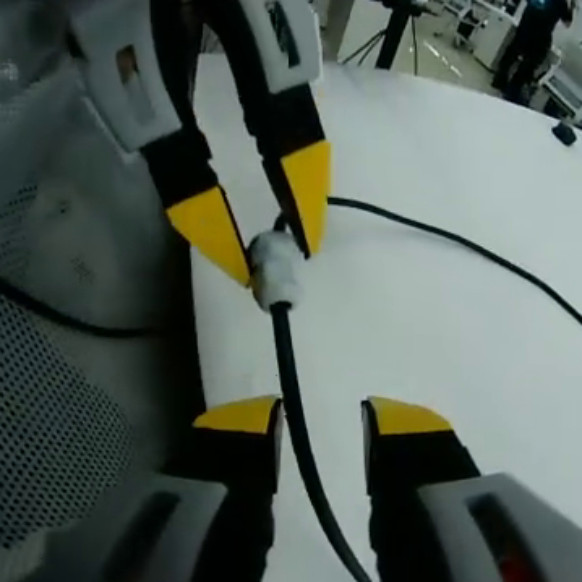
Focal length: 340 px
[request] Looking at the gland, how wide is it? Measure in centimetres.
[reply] 1.9 cm
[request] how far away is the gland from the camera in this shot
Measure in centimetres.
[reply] 12.9 cm
